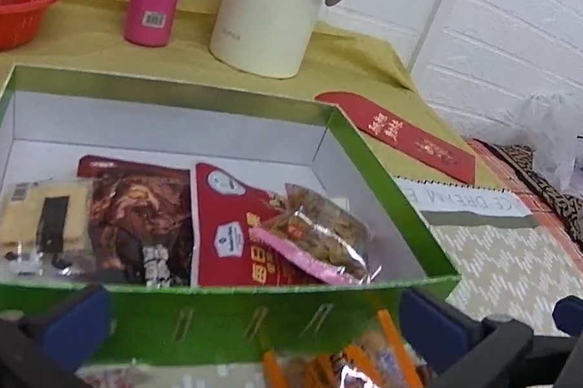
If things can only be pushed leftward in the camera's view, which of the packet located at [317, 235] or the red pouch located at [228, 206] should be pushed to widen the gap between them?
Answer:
the red pouch
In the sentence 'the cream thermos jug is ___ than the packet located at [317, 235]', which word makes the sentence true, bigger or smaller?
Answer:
bigger
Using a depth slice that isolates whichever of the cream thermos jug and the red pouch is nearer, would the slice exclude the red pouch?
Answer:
no
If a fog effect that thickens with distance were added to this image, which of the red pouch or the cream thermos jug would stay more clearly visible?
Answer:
the red pouch
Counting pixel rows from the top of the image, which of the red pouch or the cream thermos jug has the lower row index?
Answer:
the cream thermos jug
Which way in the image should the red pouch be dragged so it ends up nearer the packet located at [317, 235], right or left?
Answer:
right
